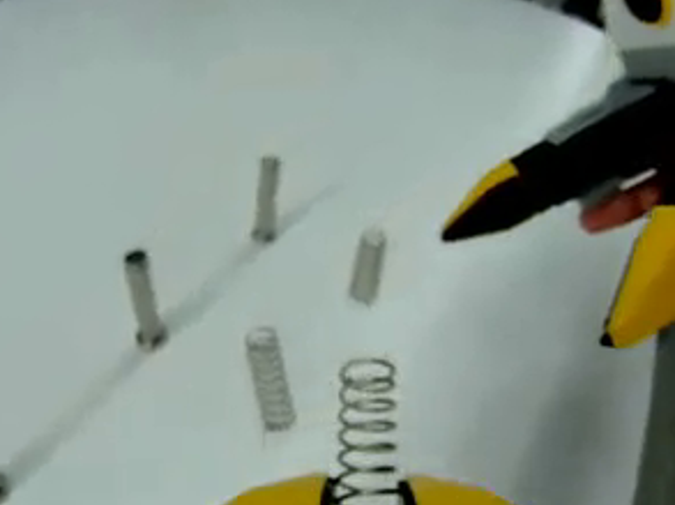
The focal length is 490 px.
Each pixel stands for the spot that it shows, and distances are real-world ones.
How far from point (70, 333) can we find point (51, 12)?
0.699 meters

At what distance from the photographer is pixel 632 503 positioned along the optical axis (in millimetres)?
199

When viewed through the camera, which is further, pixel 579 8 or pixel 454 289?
pixel 579 8

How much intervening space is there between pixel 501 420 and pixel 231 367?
0.464ft

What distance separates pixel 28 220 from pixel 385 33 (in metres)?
0.608

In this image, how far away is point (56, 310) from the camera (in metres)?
0.243

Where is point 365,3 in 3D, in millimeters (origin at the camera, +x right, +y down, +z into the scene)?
(50, -483, 865)

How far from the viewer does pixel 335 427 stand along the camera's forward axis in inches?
8.73

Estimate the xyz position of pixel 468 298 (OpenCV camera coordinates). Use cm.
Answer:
(8.3, 2.9, 30.0)

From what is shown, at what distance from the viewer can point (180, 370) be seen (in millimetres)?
232

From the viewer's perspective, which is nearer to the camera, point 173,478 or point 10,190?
point 173,478

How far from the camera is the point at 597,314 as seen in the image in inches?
12.03

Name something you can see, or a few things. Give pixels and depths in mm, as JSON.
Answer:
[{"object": "pin", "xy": [141, 298], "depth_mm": 215}]

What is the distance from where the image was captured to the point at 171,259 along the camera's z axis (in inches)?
11.32

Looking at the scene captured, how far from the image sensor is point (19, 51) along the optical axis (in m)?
0.514

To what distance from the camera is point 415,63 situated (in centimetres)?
62.3

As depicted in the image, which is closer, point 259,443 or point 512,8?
point 259,443

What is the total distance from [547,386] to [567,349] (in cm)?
3.7
